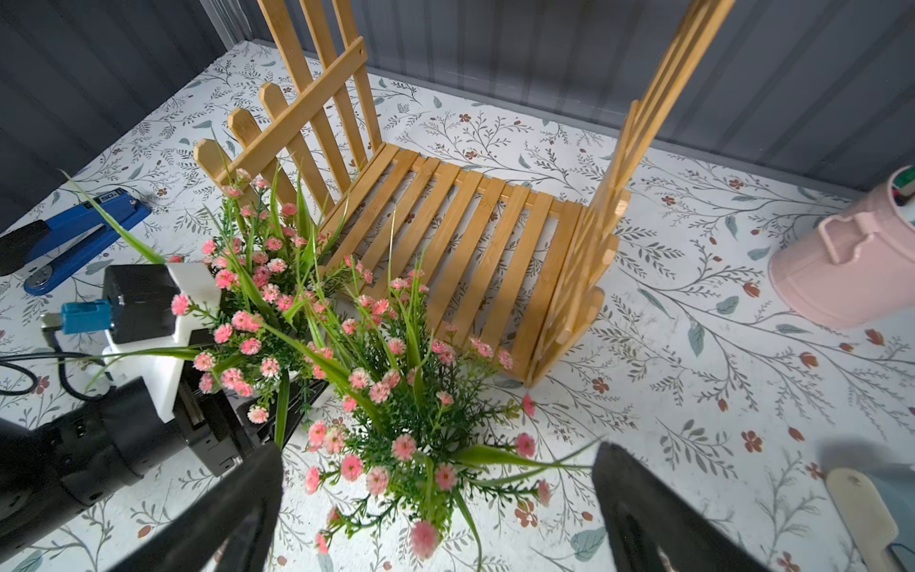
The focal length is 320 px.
| the pink plant at column 405, row 444 lateral offset from the jaws (meters; positive means left) | 0.019 |
| the pink plant at column 405, row 444 axial distance ahead of gripper (meters) | 0.036 |
